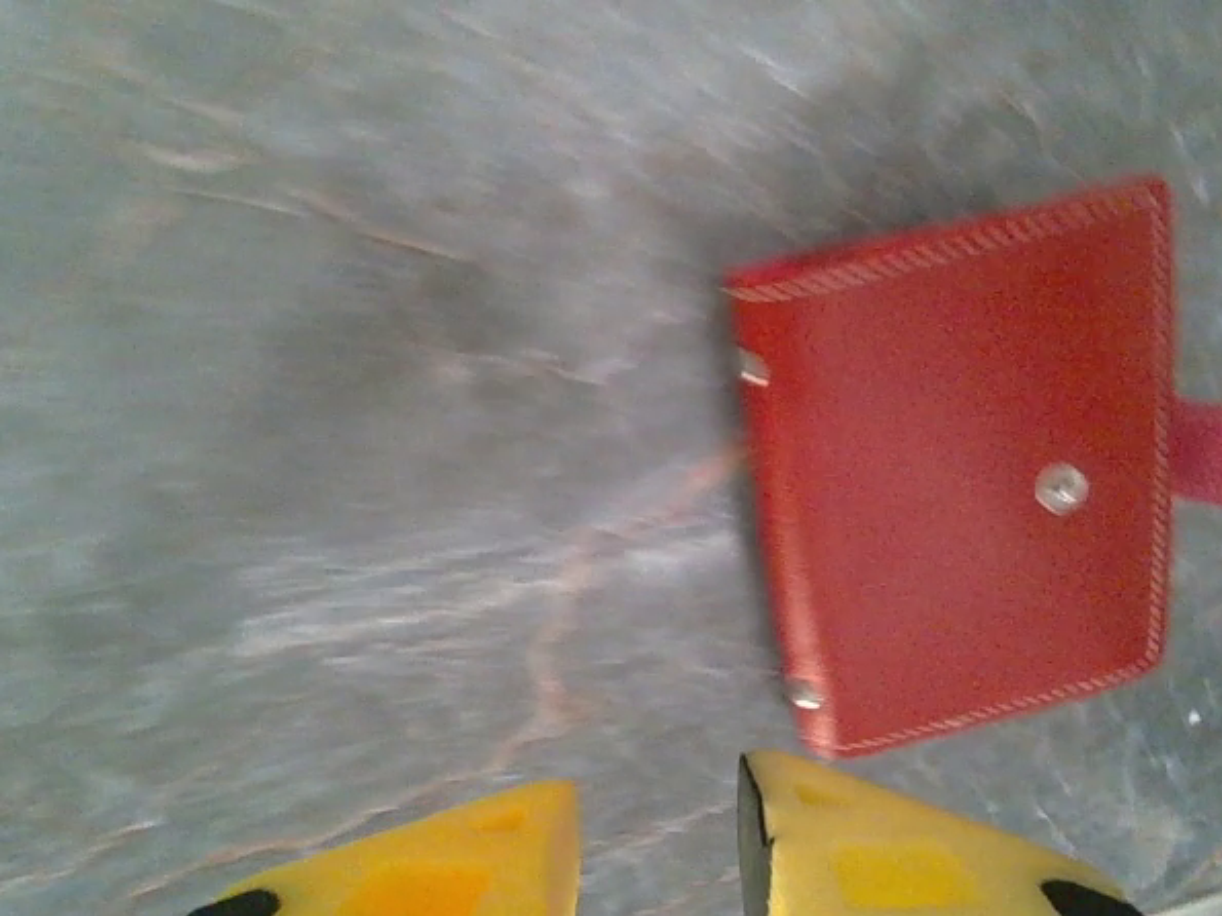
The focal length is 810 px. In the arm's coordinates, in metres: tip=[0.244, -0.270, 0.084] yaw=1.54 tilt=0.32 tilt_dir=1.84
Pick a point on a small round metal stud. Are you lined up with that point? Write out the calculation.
Small round metal stud: at (1060, 483)
Spot straight below the gripper: (548, 547)
Gap right in the picture ≈ 0.094 m
Gap up in the picture ≈ 0.012 m
Picture right, in the arm's axes = (cos(yaw), sin(yaw)) = (cos(1.54), sin(1.54)) = (0.031, 1.000)
Picture up, in the arm's axes = (-sin(yaw), cos(yaw)) = (-1.000, 0.031)
Move = gap right × picture right + gap up × picture up = 0.094 × (0.031, 1.000) + 0.012 × (-1.000, 0.031) = (-0.009, 0.094) m
Goal = tip + move = (0.244, -0.270) + (-0.009, 0.094) = (0.235, -0.176) m
Length of the move = √((-0.009)² + 0.094²) = 0.094 m
Lined up (within 0.02 m)? 0.094 ≥ 0.02, so no
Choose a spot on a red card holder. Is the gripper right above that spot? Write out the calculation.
Red card holder: at (966, 450)
Spot straight below the gripper: (548, 547)
Gap right in the picture ≈ 0.073 m
Gap up in the picture ≈ 0.020 m
Picture right, in the arm's axes = (cos(yaw), sin(yaw)) = (cos(1.54), sin(1.54)) = (0.031, 1.000)
Picture up, in the arm's axes = (-sin(yaw), cos(yaw)) = (-1.000, 0.031)
Move = gap right × picture right + gap up × picture up = 0.073 × (0.031, 1.000) + 0.020 × (-1.000, 0.031) = (-0.018, 0.074) m
Goal = tip + move = (0.244, -0.270) + (-0.018, 0.074) = (0.226, -0.196) m
Length of the move = √((-0.018)² + 0.074²) = 0.076 m
Lined up (within 0.02 m)? 0.076 ≥ 0.02, so no
